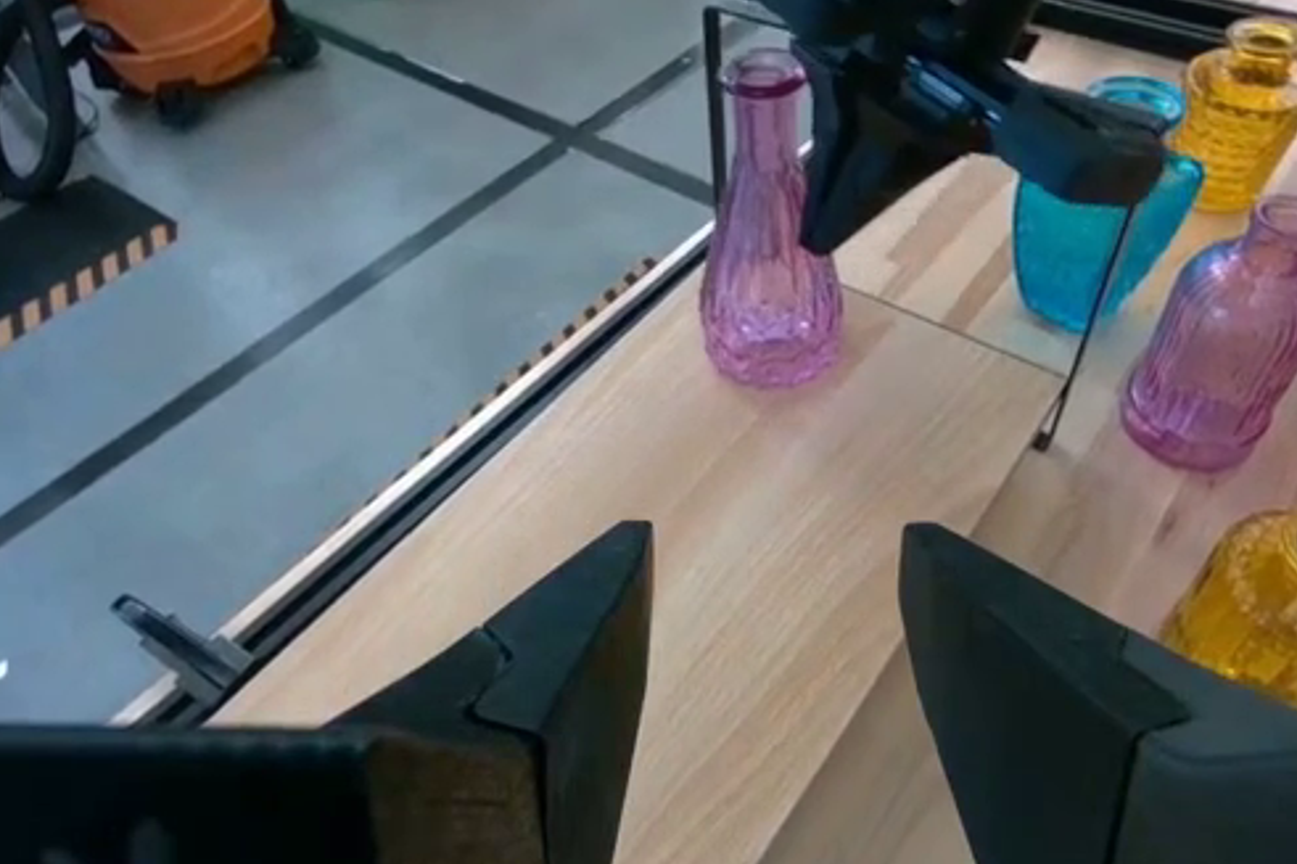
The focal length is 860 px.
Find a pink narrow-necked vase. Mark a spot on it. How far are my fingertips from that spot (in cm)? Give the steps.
Where the fingertips would meet: pixel (789, 560), depth: about 11.0 cm
Pink narrow-necked vase: pixel (767, 244), depth: about 38.7 cm
Forward = object depth - fingertip depth = 38.7 - 11.0 = 27.7 cm
Right of the fingertips: about 1.6 cm
Down from the fingertips: about -9.4 cm
Straight-line distance = sqrt(forward^2 + right^2 + down^2) = sqrt(27.7^2 + 1.6^2 + (-9.4)^2) = 29.3 cm
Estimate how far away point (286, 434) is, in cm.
162.5
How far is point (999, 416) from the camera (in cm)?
38.8
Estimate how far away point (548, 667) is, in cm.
6.7
